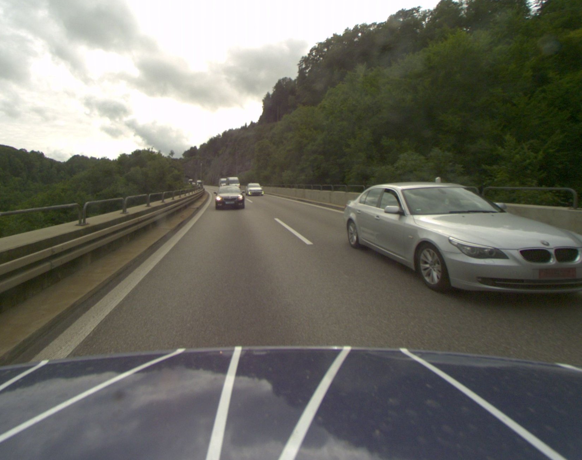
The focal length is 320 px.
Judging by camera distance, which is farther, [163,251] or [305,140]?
[305,140]

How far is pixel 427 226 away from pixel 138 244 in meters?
6.64

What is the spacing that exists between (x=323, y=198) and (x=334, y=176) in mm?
11434

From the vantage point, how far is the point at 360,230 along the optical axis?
23.4 feet

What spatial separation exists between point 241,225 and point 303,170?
27.0 meters

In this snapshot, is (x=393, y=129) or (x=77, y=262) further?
(x=393, y=129)

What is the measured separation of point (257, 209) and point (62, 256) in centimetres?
1482

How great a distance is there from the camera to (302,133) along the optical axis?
44.0m

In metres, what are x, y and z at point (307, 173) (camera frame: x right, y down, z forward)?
(1.56, -6.34, 36.12)

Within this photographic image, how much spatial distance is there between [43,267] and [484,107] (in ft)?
98.5

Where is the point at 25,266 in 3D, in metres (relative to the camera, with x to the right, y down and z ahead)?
(-3.37, 0.48, 3.69)

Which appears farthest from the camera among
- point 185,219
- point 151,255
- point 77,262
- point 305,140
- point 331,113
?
point 305,140

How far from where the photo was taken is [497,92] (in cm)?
2443

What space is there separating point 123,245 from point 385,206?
623 centimetres

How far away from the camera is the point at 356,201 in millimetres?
7777

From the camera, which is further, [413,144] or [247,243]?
[413,144]

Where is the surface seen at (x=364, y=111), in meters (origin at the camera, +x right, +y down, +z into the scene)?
(7.34, -12.24, 33.42)

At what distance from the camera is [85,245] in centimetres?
499

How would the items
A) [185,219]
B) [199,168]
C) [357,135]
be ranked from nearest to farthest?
[185,219] → [357,135] → [199,168]

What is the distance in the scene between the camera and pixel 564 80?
76.0 ft

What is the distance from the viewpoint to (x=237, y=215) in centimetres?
1568

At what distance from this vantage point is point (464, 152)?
25.9 metres

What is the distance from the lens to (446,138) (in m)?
25.4
